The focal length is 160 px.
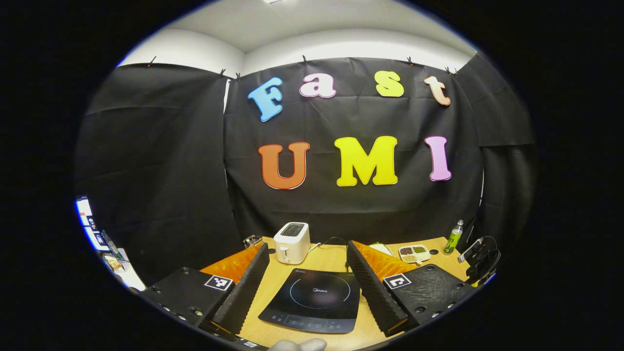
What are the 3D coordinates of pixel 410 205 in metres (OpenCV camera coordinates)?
(0.585, 0.185, 0.769)

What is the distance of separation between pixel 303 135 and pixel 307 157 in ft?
0.495

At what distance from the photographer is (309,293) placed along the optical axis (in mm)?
381

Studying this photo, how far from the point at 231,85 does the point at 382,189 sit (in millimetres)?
1428

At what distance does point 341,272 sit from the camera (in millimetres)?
496

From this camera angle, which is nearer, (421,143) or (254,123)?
(421,143)

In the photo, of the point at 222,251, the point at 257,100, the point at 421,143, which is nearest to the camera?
the point at 421,143

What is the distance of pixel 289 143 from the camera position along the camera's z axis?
3.023 ft

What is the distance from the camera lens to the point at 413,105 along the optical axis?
718mm

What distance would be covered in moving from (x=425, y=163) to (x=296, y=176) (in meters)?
0.786

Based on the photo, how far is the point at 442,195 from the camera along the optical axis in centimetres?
70.4

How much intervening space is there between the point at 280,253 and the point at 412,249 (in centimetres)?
64.5

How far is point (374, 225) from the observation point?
0.824 meters

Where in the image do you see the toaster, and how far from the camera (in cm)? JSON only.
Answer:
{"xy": [292, 242], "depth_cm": 59.3}

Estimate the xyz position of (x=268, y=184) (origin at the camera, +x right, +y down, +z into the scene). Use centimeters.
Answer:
(-25.8, 4.1, 93.9)

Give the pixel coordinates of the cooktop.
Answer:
[312,301]

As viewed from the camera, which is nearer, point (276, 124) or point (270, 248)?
point (270, 248)

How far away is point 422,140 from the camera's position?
73.6 centimetres

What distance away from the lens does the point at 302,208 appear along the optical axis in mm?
913
